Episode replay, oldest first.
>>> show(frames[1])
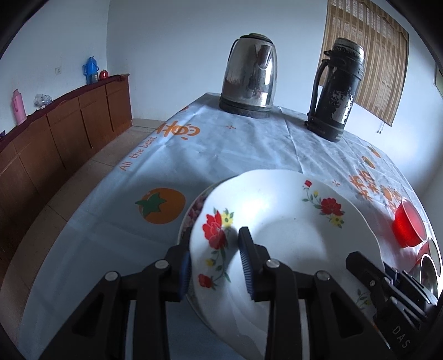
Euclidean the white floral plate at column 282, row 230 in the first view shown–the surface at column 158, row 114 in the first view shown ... 2.201 metres
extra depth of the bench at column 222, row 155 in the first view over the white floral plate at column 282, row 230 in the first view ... 0.120 metres
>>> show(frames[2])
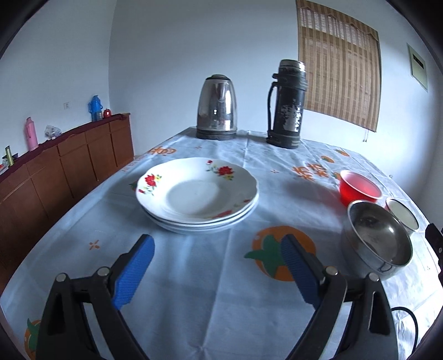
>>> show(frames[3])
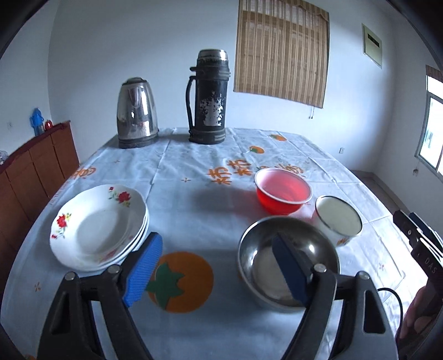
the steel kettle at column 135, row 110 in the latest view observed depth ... 0.475 metres
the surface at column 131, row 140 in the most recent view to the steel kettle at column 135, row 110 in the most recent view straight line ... 0.107 metres
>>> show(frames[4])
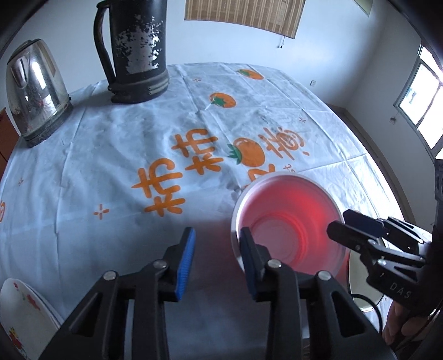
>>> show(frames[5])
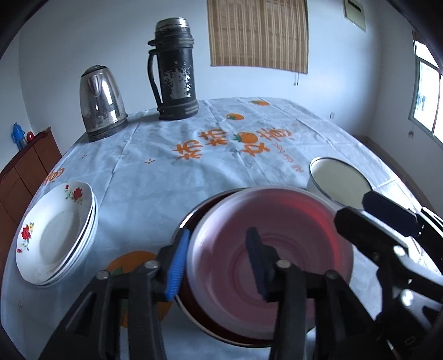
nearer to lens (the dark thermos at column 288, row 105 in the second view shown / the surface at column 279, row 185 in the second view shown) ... The surface at column 279, row 185 in the second view shown
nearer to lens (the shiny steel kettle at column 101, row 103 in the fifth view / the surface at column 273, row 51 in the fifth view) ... The shiny steel kettle at column 101, row 103 in the fifth view
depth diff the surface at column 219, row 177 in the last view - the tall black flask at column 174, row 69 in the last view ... -0.114 metres
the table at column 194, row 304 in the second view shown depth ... 0.133 metres
